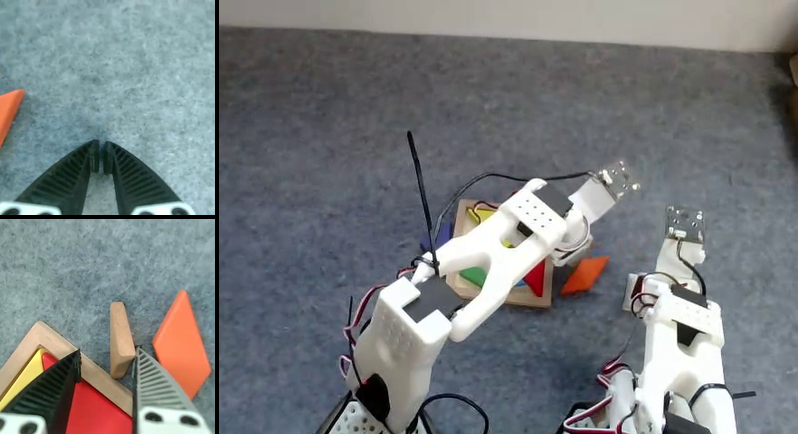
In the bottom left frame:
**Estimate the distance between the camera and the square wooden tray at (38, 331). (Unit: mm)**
121

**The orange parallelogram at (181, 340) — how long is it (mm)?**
50

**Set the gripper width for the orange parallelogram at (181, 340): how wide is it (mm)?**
25

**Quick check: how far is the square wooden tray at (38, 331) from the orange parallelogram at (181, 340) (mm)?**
81

